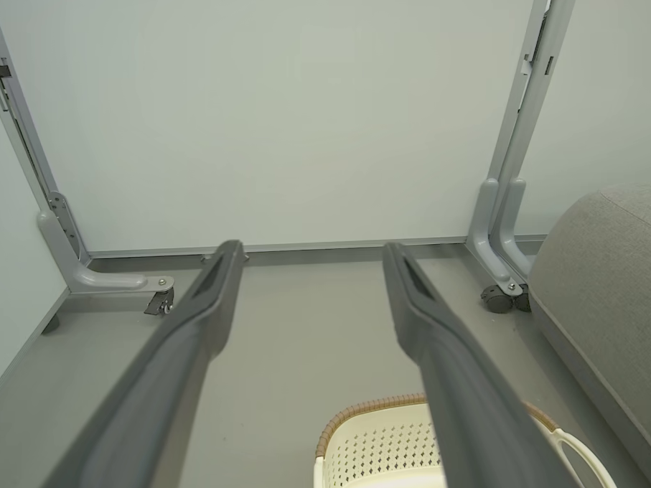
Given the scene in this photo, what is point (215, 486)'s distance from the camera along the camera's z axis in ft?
1.62

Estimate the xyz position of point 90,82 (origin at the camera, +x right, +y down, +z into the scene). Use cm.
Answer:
(-42.8, -29.6, 59.5)

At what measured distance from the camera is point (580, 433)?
57.7cm

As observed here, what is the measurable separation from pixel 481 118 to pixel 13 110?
3.003ft

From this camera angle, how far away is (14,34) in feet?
1.75

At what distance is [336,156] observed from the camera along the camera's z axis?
2.436ft

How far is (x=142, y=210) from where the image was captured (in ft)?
2.46

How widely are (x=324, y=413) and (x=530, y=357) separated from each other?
41.6 centimetres

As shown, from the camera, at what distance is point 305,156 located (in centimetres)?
73.5

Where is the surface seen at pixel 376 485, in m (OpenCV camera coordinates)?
(0.070, 0.330, 0.487)

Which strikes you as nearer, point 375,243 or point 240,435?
point 240,435

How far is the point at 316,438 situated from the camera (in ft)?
1.83

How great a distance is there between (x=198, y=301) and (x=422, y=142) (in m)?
0.75

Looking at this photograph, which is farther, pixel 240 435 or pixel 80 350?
pixel 80 350

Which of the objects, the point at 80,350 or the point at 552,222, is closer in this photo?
the point at 80,350

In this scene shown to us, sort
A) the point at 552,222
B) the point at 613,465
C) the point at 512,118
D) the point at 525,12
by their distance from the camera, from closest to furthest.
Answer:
1. the point at 613,465
2. the point at 525,12
3. the point at 512,118
4. the point at 552,222

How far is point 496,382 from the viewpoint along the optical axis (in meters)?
0.07

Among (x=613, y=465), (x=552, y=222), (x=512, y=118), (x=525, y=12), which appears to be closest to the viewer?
(x=613, y=465)

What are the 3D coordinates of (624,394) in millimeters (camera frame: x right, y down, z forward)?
(408, 205, 490)

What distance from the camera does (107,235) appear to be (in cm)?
77.2

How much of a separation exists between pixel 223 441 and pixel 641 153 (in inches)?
42.74

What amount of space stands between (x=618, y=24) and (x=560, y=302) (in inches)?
21.87

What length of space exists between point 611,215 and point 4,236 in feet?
3.11
